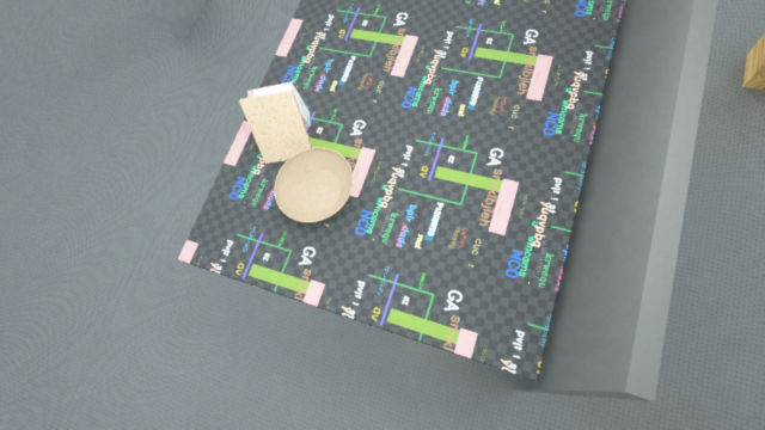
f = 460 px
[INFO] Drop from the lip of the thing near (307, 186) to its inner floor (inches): 1.4
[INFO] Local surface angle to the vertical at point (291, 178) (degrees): 48
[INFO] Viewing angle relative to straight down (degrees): 23
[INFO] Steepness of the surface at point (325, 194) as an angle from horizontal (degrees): 0
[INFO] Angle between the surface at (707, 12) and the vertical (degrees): 90
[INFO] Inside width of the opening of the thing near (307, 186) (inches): 6.3
